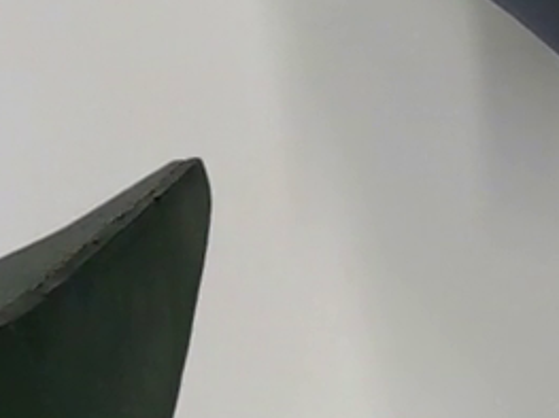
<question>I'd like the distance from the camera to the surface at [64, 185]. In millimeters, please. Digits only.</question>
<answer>336</answer>
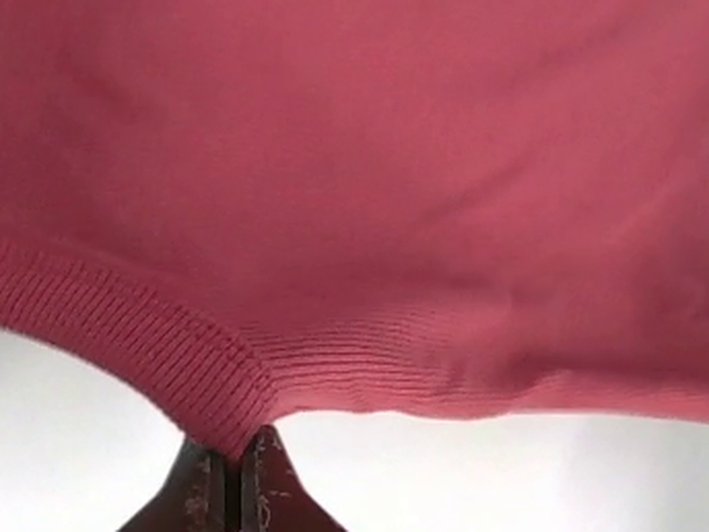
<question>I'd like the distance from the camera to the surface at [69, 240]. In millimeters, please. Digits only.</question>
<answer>176</answer>
